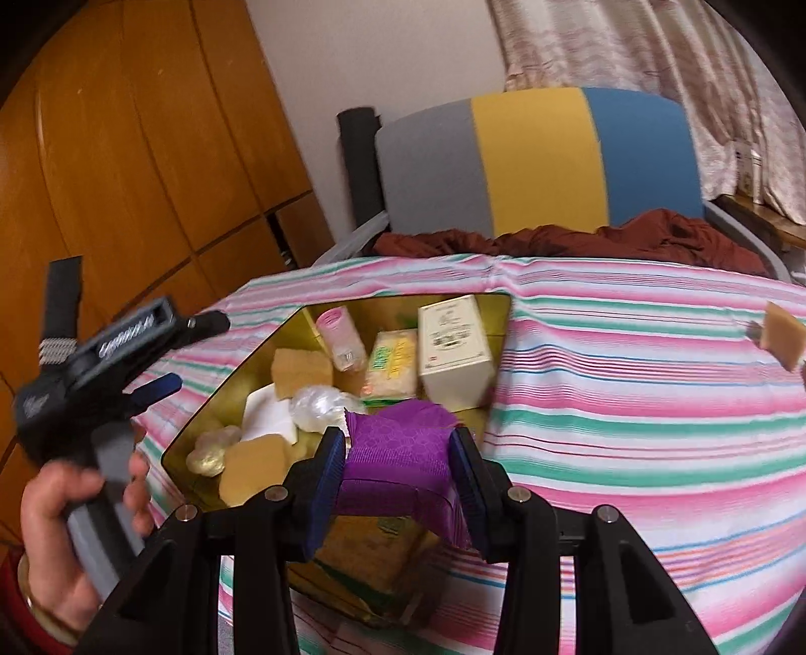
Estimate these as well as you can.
Prompt: How far off is the pink ribbed hair roller at x=341, y=336 from whoever took this picture (centimetres)? Digits only.
Response: 31.0

Prompt: Would you mind estimating how wide the pink ribbed hair roller at x=341, y=336 is (centimetres)? Digits only.
Response: 3.7

Prompt: Estimate the actual length of the pink ribbed hair roller at x=341, y=336. [centimetres] Digits only.
Response: 7.1

Prompt: Who is nearer to the camera, the soft purple fabric pouch at x=398, y=453 or the striped tablecloth at x=628, y=402?
Response: soft purple fabric pouch

Prompt: Camera-to-gold tin at x=222, y=393 range (centimetres)? Digits only.
Response: 30.0

